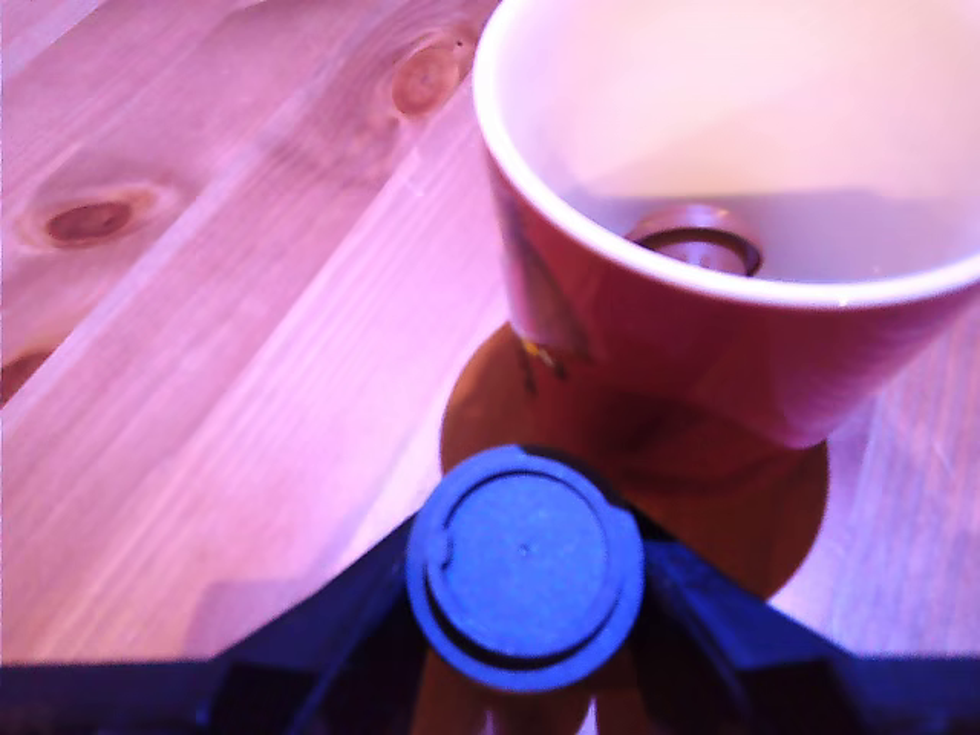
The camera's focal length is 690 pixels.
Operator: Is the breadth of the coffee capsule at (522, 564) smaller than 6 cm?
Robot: yep
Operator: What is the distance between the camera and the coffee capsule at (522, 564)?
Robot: The distance from the camera to the coffee capsule at (522, 564) is 9.4 cm.
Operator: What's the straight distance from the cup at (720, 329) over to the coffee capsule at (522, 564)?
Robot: Straight-line distance, the cup at (720, 329) to the coffee capsule at (522, 564): 4.0 cm.
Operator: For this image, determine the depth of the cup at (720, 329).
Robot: The cup at (720, 329) appears at a camera distance of 8.4 cm.
